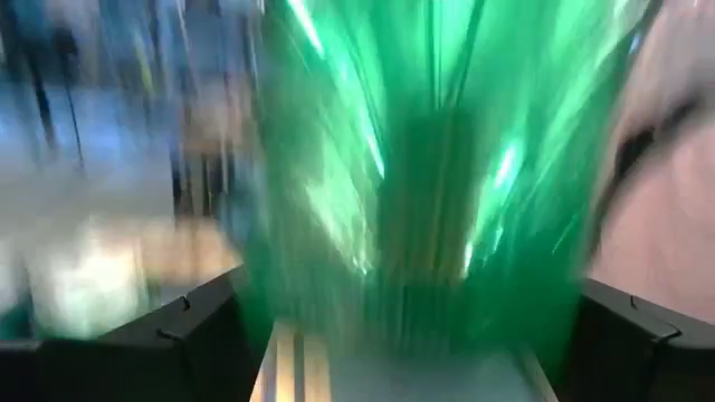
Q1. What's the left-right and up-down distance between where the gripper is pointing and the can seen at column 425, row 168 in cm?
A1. Shift it 0.3 cm to the right and 3.8 cm up.

